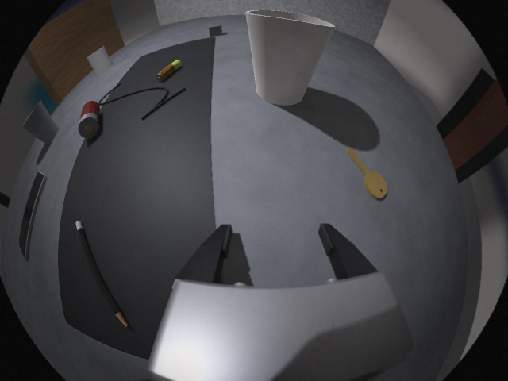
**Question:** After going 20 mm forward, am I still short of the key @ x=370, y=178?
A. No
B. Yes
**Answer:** B

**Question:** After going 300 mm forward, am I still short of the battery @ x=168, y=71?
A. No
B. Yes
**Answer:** A

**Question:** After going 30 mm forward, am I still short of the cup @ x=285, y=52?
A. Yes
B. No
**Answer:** A

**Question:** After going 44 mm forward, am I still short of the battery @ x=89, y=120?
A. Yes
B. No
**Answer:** A

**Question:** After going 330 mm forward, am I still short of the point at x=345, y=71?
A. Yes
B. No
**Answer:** B

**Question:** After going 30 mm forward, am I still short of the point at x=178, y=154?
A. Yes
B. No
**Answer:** A

